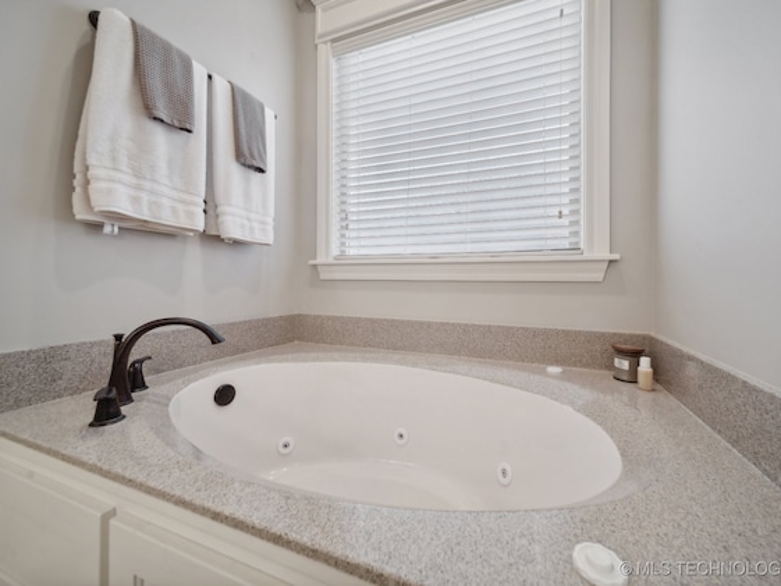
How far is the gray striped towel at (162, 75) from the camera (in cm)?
94.6
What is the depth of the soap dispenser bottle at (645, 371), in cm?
94.5
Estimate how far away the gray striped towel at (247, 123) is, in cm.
124.5
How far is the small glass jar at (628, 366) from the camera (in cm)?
101.0
